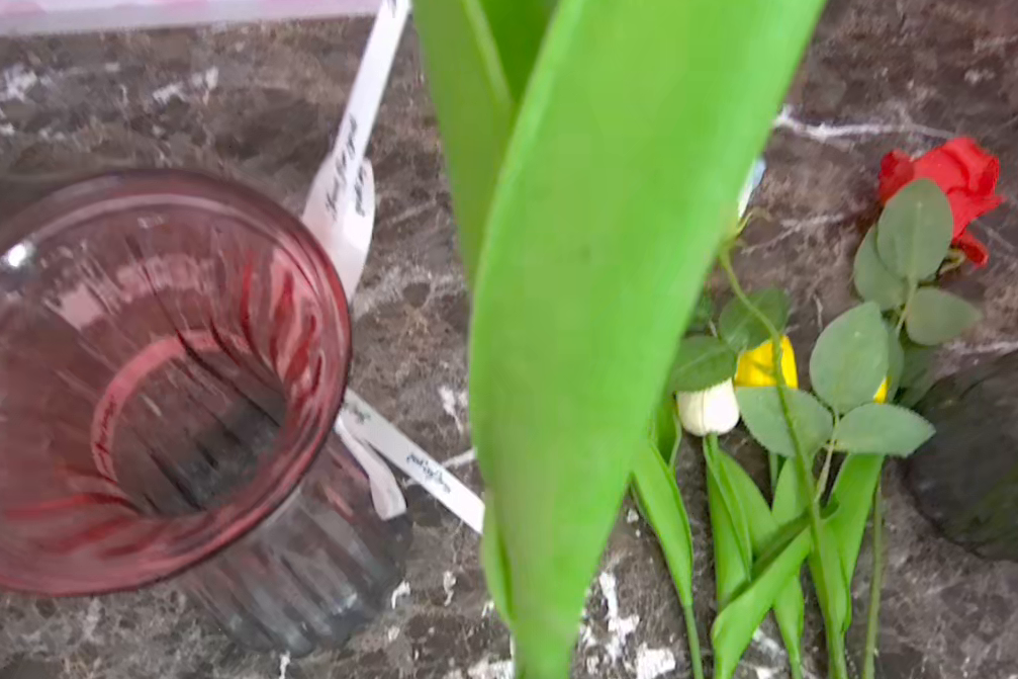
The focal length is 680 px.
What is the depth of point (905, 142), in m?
0.498
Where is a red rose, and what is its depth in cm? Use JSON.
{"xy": [958, 165], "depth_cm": 41.3}
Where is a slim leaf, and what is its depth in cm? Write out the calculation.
Pixel: (851, 350)
Edges: (849, 310), (849, 409)
Size in the image = 409 - 310 = 99 px
True size ≈ 5.2 cm
Depth = focal length · true size / size in the image = 680 · 5.2 / 99 = 35.7 cm
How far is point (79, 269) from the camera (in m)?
0.170
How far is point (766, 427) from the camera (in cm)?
37.4
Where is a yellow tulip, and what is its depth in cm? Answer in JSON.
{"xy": [756, 363], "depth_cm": 38.4}
